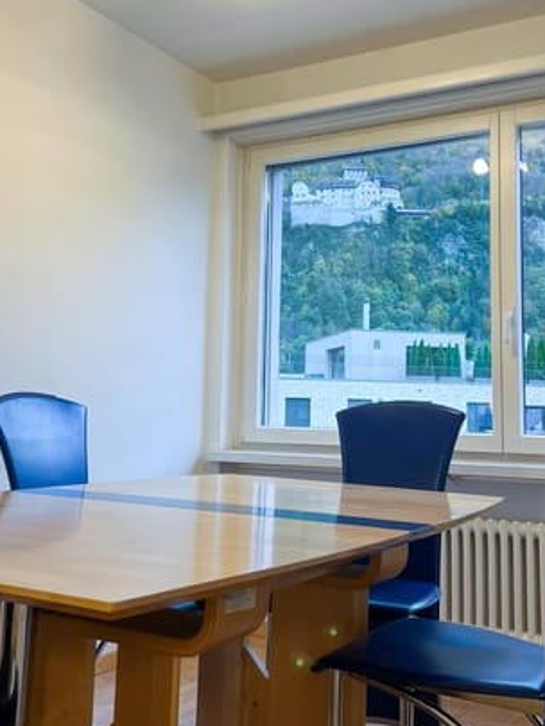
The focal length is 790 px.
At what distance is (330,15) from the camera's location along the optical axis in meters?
3.06

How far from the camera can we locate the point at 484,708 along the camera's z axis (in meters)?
2.73

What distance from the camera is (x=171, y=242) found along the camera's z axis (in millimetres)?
3509

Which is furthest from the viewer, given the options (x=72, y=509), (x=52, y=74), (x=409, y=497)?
(x=52, y=74)

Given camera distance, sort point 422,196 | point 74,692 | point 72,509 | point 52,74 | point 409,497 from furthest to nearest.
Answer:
1. point 422,196
2. point 52,74
3. point 409,497
4. point 72,509
5. point 74,692

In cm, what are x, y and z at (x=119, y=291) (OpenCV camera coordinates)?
(-62, -29, 322)

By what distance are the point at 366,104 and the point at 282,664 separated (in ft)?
7.76

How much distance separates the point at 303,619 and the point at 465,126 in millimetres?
2279

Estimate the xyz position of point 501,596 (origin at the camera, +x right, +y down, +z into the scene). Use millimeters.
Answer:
(840, 851, 2953)

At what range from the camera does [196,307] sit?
3680 mm

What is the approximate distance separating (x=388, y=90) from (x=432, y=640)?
7.62ft

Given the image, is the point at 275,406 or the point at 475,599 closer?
the point at 475,599

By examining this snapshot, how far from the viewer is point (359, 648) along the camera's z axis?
64.0 inches

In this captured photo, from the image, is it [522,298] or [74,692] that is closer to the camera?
[74,692]

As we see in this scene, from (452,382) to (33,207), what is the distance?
1.80 m

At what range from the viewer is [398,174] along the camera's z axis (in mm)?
3517

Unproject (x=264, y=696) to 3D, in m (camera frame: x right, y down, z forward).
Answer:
(-0.02, 0.78, 1.93)

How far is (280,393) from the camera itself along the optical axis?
3.79 meters

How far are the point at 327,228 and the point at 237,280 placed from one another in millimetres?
513

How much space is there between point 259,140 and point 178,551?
297 centimetres

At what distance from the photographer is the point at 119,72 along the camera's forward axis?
126 inches

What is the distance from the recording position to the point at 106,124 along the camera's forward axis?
3144 mm

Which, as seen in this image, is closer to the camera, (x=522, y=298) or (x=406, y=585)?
(x=406, y=585)
